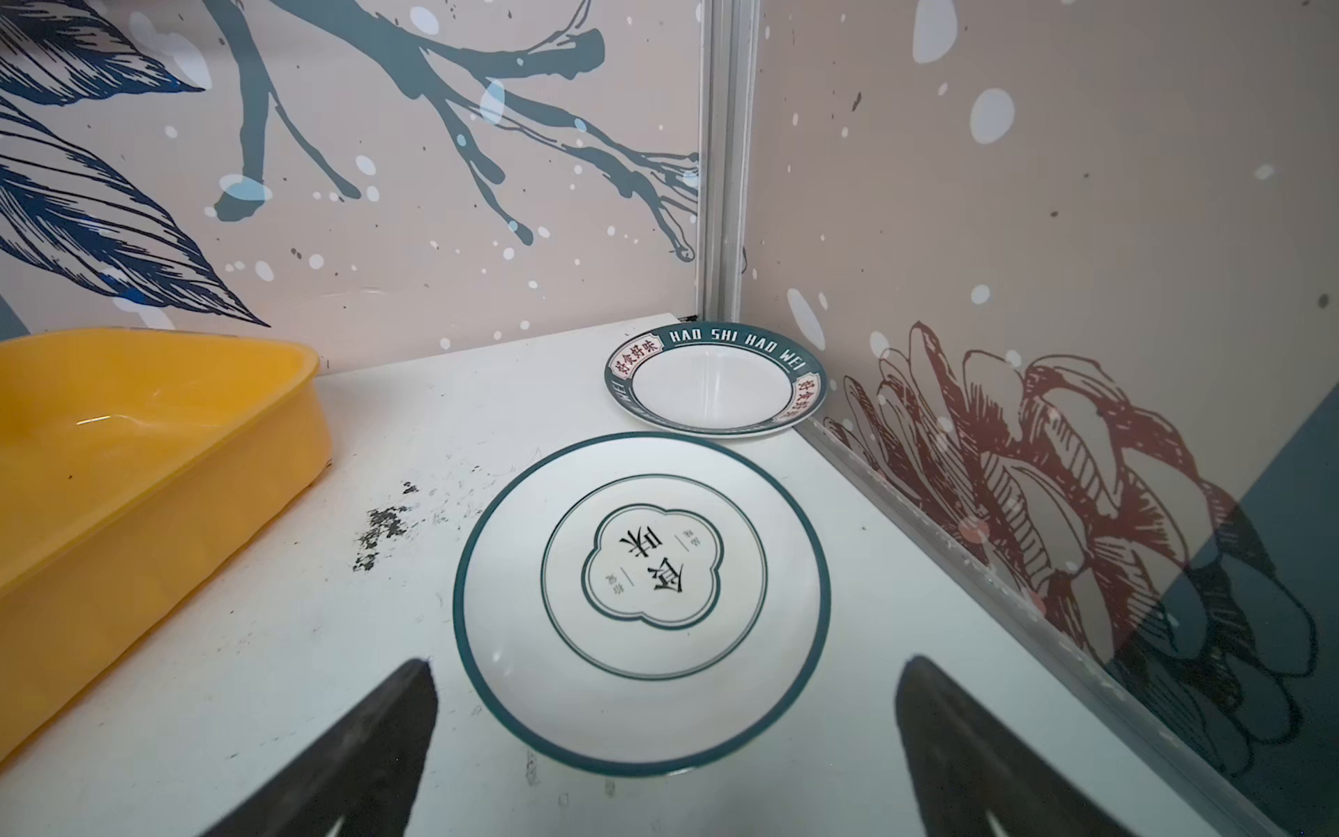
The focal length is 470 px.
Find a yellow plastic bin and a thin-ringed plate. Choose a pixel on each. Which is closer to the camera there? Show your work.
Yellow plastic bin: at (164, 434), depth ~ 33.8 cm
Thin-ringed plate: at (644, 600), depth ~ 23.9 cm
Comparison: 23.9 < 33.8
Closer to the camera: thin-ringed plate
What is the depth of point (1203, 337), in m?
0.186
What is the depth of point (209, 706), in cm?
20.0
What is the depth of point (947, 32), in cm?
24.9
